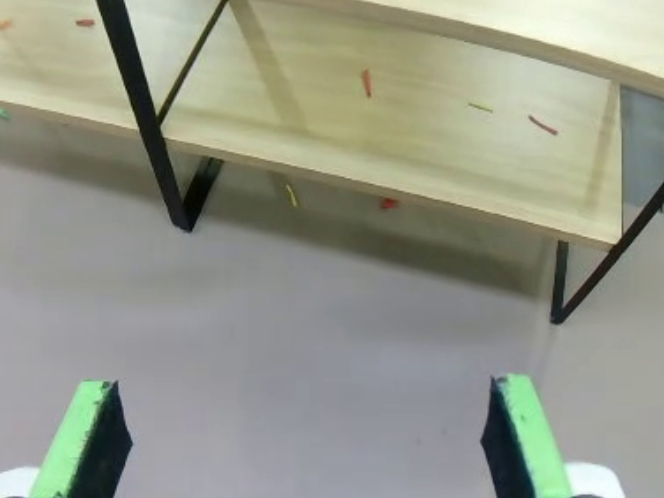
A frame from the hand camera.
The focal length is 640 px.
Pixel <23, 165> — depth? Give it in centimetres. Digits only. 69.3
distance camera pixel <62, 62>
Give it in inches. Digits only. 22.0
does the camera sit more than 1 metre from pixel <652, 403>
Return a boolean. false
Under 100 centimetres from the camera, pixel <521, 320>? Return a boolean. true
